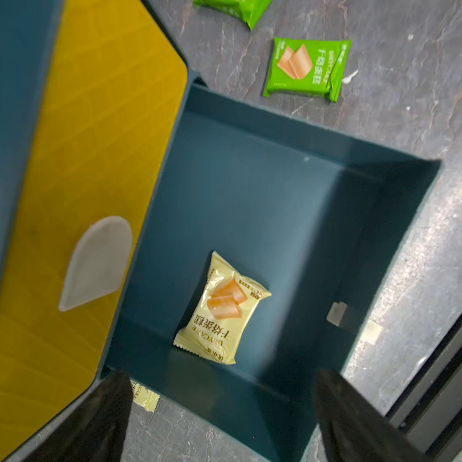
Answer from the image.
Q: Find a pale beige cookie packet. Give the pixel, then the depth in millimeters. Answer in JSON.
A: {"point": [221, 310], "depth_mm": 200}
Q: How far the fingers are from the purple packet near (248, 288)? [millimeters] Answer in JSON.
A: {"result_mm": null}
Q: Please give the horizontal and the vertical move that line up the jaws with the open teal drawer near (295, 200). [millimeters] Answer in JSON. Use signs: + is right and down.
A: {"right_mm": 58, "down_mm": -18}
